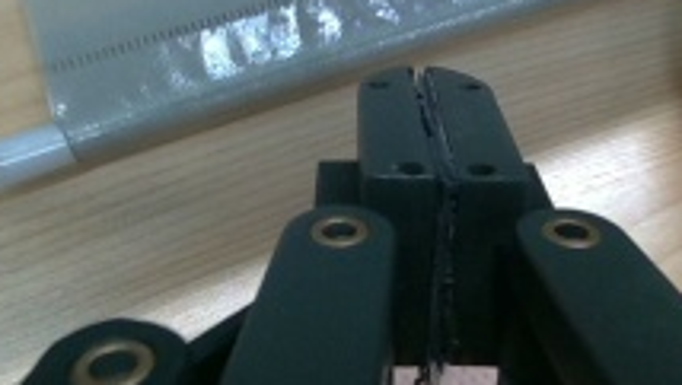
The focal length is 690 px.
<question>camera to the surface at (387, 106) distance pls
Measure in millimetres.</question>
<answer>about 103 mm</answer>
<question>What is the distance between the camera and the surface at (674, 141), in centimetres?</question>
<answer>about 19.1 cm</answer>
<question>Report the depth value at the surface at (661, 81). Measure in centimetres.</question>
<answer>about 19.9 cm</answer>
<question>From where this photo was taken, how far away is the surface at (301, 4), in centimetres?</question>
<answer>about 19.9 cm</answer>
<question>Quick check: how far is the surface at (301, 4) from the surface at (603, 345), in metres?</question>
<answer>about 0.158 m</answer>
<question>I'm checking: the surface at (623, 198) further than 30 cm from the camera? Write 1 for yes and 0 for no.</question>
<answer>0</answer>
